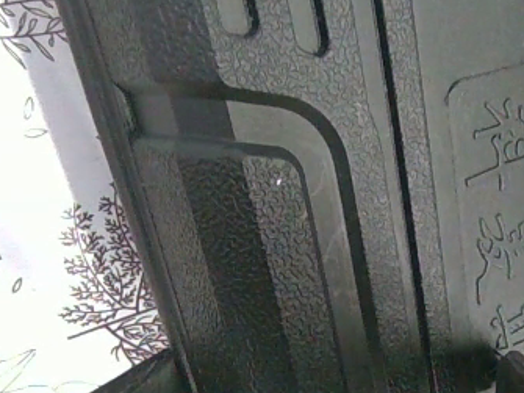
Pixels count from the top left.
State the lateral offset of the black tool case near (382, 121) with respect to the gripper tips. Report lengths in cm. A rough figure will do. Spell it out. one centimetre right
What's the along-axis gap between the gripper tips and the black tool case near (382, 121), in cm? A rough figure will do. Spell it out. one centimetre
